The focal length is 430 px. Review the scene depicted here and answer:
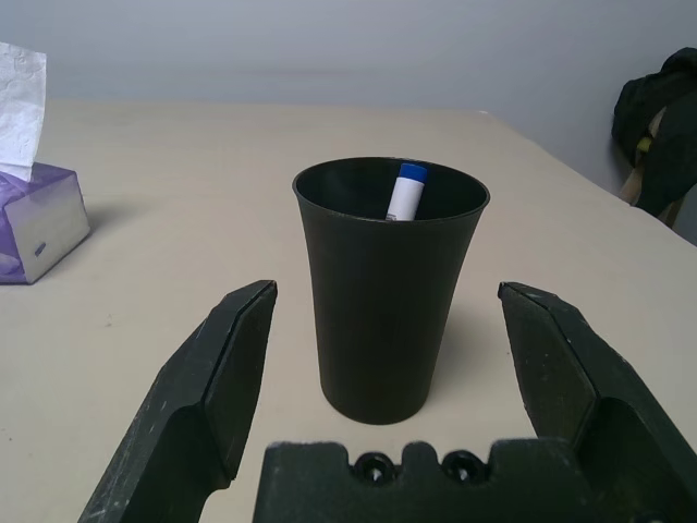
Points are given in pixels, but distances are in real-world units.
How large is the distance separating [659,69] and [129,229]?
149.2 cm

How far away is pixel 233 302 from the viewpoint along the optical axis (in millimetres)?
107

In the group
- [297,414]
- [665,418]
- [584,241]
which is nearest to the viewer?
[665,418]

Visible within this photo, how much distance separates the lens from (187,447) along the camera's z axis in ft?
0.258

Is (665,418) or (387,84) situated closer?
(665,418)

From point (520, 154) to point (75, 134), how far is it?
748mm

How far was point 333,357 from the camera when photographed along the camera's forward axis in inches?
8.17

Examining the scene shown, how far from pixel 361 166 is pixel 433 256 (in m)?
0.076

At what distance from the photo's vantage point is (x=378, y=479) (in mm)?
62

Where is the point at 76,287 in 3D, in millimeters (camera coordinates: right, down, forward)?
(-197, 20, 319)

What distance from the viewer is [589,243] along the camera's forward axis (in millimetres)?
414

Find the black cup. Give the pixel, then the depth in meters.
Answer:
(383, 306), 0.178 meters

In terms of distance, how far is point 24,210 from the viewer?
315 mm

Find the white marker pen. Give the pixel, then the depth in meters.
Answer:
(405, 193), 0.211 meters

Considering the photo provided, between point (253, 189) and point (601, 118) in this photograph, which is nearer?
point (253, 189)

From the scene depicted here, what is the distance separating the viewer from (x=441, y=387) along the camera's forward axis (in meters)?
0.241

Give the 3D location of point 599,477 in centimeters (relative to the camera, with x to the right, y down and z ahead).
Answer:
(4.9, 4.1, 8.1)

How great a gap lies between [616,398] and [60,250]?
39.6 cm

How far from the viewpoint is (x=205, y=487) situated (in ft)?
0.277
